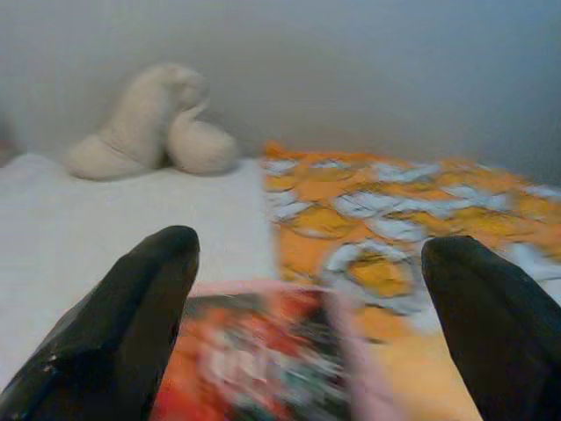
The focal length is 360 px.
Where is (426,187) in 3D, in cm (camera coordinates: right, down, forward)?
(38.7, -6.0, 94.2)

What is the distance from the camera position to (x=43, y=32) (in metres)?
0.95

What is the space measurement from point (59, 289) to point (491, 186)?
3.329 ft

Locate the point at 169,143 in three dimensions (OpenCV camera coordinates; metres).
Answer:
(-0.311, -0.186, 0.996)

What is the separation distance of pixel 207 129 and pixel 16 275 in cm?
59.3

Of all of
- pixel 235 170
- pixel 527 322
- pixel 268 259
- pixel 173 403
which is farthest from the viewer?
pixel 235 170

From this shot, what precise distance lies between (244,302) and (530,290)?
23.4 cm

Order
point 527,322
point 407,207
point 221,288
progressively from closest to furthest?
point 527,322
point 221,288
point 407,207

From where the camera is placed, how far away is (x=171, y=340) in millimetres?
84

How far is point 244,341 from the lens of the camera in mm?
246

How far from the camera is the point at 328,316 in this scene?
0.882 feet

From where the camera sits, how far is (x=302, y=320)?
0.26 m

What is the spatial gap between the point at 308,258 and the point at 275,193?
0.30m

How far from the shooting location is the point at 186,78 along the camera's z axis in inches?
37.52

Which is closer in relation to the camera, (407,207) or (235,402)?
(235,402)

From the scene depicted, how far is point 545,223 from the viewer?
0.76 meters

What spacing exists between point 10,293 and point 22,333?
0.340ft

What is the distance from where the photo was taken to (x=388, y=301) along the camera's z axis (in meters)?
0.49

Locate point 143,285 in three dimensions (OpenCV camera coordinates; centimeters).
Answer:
(-2.6, 1.4, 6.8)

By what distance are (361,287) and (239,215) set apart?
1.096 ft

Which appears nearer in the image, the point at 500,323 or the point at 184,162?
the point at 500,323

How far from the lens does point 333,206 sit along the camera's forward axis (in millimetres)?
804
